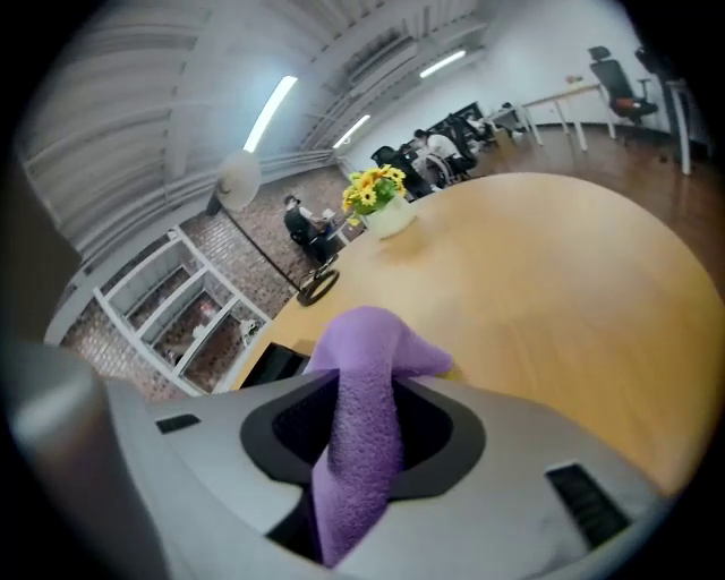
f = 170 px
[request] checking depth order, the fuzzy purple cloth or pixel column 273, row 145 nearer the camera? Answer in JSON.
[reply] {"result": "fuzzy purple cloth"}
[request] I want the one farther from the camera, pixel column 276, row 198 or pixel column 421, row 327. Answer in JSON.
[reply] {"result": "pixel column 276, row 198"}
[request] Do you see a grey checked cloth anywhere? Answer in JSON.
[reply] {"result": false}
